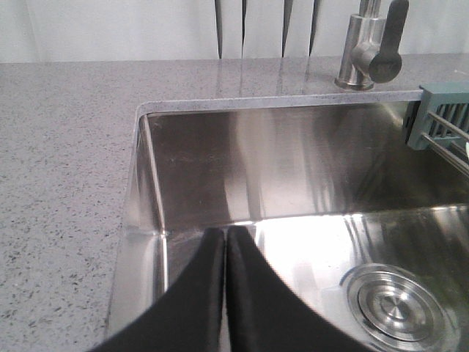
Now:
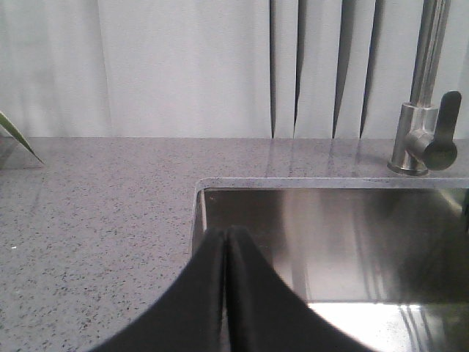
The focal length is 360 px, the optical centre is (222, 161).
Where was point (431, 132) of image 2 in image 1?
[378, 43]
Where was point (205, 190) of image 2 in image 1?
[148, 115]
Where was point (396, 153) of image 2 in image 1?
[344, 68]
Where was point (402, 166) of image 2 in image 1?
[349, 82]
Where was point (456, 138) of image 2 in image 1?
[401, 52]
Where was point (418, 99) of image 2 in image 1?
[367, 9]
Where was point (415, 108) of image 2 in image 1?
[363, 18]
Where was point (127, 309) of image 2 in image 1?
[61, 237]
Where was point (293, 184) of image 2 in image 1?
[241, 105]
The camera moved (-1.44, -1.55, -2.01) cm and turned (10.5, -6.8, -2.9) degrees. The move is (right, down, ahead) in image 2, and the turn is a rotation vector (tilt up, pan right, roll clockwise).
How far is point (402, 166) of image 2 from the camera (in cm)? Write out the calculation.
In image 1: (349, 82)
Lens distortion: small
Without the rotation = (349, 82) rotated by (-10.5, 6.8, 2.9) degrees = (398, 155)
Parallax in y = 155 - 166 = -11 px
Pixels from centre = 155 - 161 = -6 px
Depth = (focal length * move down - pixels from centre * move ahead) / parallax = (360 * (-1.55) - (-6) * (-2.01)) / (-11) = (-558 - 12.06) / (-11) = -570.06 / (-11) = 51.8 cm
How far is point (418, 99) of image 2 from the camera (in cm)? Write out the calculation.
In image 1: (367, 9)
Lens distortion: small
Without the rotation = (367, 9) rotated by (-10.5, 6.8, 2.9) degrees = (415, 84)
Parallax in y = 84 - 99 = -15 px
Pixels from centre = 84 - 161 = -77 px
Depth = (focal length * move down - pixels from centre * move ahead) / parallax = (360 * (-1.55) - (-77) * (-2.01)) / (-15) = (-558 - 154.77) / (-15) = -712.77 / (-15) = 47.5 cm
